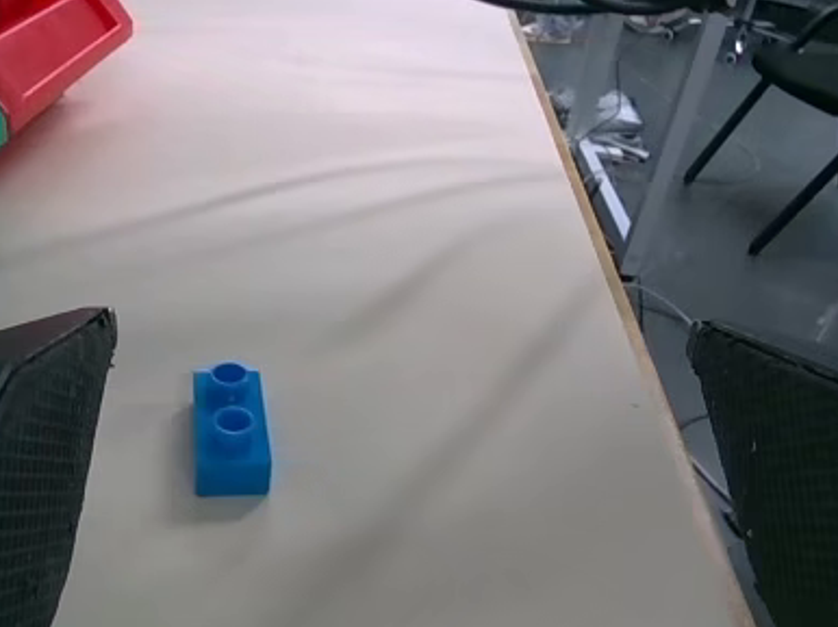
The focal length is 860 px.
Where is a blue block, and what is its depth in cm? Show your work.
Position in the image: (226, 393)
Opposite edges: (194, 429), (268, 429)
Apparent size = 268 - 194 = 74 px
Physical size: about 1.6 cm
Depth = focal length * physical size / apparent size = 860 * 1.6 / 74 = 18.6 cm
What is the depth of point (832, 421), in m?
0.075
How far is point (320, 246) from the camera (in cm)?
28.0
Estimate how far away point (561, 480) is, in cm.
19.9
